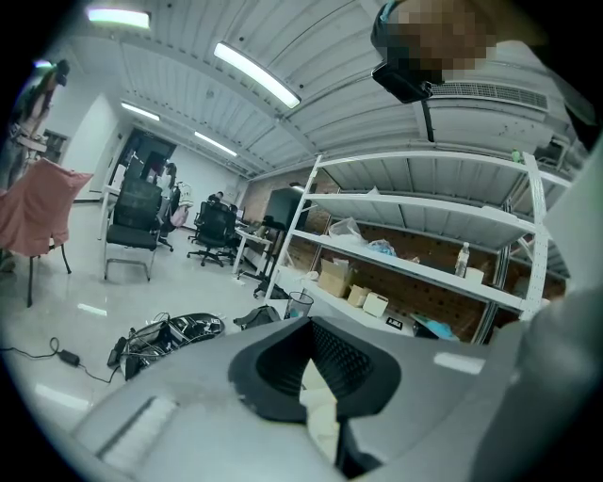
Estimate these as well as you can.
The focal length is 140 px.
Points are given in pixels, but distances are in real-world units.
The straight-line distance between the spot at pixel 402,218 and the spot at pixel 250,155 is 3.97 m.
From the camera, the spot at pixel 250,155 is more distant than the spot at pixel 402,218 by 2.32 m.
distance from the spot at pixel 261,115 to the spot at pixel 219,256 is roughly 2.88 m
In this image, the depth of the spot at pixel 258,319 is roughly 1.17 m.
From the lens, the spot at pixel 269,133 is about 2.42 m away.
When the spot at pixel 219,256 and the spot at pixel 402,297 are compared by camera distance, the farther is the spot at pixel 219,256.
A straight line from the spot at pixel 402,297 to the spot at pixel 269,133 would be 3.46 m long.
